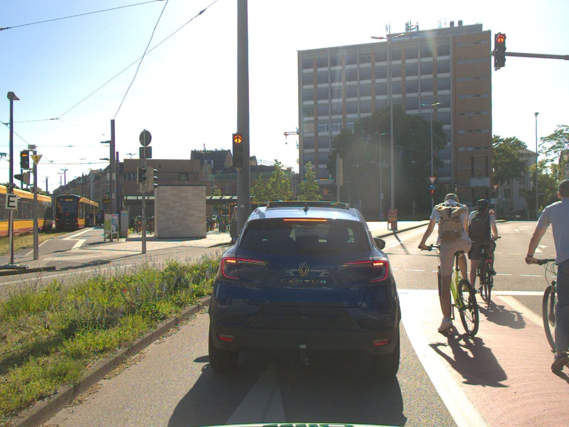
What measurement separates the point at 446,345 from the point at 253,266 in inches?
121

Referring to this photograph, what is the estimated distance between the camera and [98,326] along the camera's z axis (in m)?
6.17

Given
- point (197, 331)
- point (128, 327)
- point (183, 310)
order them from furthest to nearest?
1. point (183, 310)
2. point (197, 331)
3. point (128, 327)

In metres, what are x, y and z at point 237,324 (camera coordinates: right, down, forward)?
(-0.41, 0.91, 4.93)

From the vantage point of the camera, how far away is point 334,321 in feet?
16.5

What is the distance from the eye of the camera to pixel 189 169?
6990 centimetres

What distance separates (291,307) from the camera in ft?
16.7

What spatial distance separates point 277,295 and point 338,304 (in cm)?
53

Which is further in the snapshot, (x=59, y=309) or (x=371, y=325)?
(x=59, y=309)

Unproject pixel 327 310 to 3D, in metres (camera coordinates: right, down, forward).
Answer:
(0.37, 0.79, 4.96)

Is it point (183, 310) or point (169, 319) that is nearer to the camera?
point (169, 319)

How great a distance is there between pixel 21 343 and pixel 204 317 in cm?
282

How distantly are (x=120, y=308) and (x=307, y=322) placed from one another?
3.80 metres

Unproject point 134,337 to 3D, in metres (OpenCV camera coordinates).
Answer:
(-1.63, 1.28, 6.22)

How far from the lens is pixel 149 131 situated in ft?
72.7

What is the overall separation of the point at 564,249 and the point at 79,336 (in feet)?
16.2

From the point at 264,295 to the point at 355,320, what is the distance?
0.81 m

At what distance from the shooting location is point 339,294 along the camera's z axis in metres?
4.94

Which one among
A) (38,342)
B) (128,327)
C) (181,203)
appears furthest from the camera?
(181,203)

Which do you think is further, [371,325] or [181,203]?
[181,203]

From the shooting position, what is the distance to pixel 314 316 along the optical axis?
4988mm

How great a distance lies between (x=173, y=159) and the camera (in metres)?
69.4

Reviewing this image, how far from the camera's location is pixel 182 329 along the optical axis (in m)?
7.38
